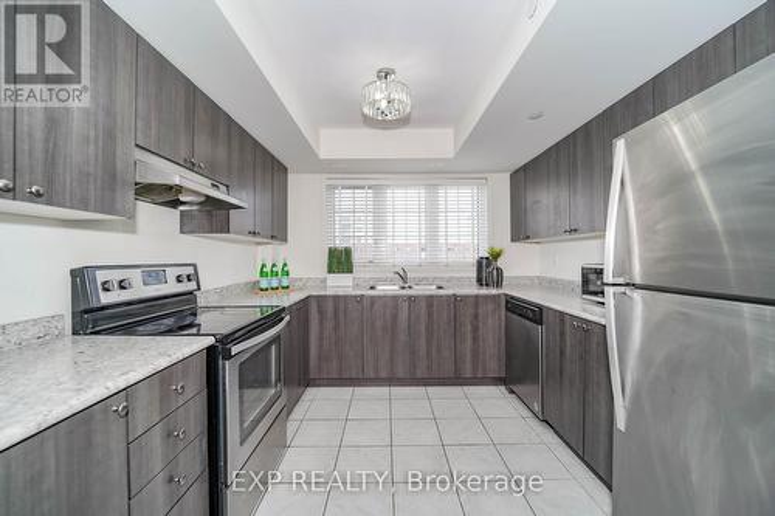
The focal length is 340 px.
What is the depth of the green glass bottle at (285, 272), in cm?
345.3
